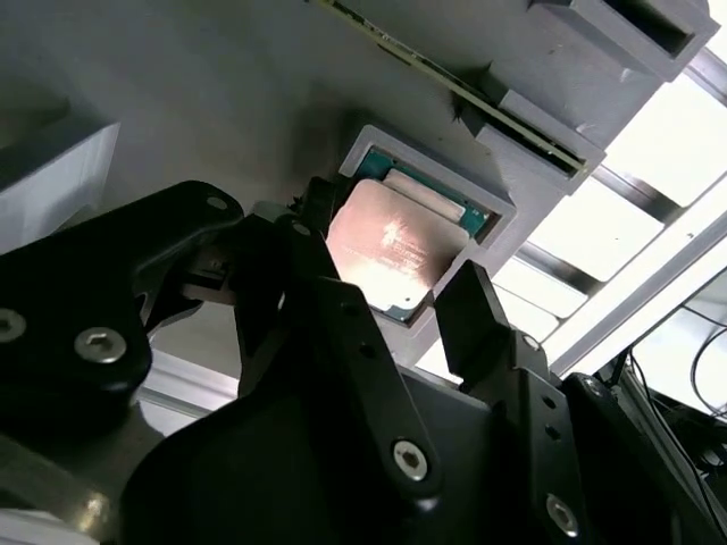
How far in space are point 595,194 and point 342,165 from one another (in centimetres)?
9.5

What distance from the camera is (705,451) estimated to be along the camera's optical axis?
154.3 centimetres

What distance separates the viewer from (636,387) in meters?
1.017

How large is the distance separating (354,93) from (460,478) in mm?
110

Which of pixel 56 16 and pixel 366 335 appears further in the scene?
pixel 56 16

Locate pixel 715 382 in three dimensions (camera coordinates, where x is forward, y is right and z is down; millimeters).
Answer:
(1251, 993, 314)

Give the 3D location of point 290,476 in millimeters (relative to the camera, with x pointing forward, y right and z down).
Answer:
(61, -10, 28)

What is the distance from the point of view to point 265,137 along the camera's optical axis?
0.145 meters

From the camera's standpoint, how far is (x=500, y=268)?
0.173 meters

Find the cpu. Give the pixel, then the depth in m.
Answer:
(392, 249), 0.149 m

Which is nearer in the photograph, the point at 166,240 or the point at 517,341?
the point at 166,240

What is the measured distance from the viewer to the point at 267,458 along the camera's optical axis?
62 mm

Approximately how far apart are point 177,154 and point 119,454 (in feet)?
0.368

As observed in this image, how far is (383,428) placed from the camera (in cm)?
6.5

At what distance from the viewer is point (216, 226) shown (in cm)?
9.9

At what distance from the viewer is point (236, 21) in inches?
4.95

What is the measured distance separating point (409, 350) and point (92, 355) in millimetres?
150

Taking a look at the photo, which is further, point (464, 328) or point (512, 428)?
point (464, 328)
